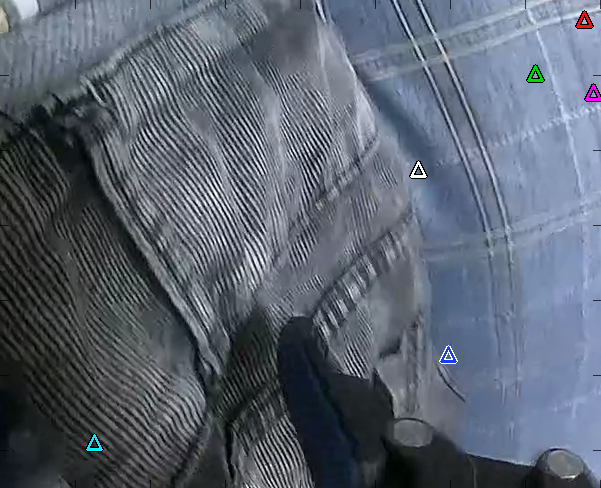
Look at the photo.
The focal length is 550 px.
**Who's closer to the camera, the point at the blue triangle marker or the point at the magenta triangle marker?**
point at the magenta triangle marker

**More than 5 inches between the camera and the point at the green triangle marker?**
yes

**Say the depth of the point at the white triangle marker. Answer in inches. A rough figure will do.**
13

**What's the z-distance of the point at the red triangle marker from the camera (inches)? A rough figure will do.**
11

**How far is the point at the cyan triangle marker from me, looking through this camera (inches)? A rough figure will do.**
3

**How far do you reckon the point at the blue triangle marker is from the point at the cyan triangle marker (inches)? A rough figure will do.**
15

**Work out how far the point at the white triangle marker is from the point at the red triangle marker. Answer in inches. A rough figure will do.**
6

